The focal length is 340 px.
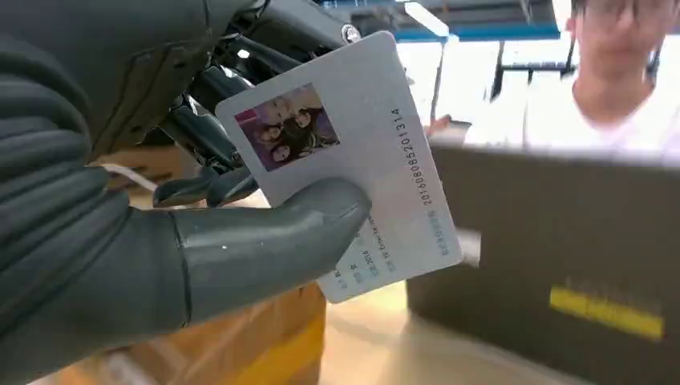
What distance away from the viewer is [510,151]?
24.8 cm

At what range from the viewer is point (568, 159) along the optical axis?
0.229 metres

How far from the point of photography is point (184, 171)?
803 millimetres
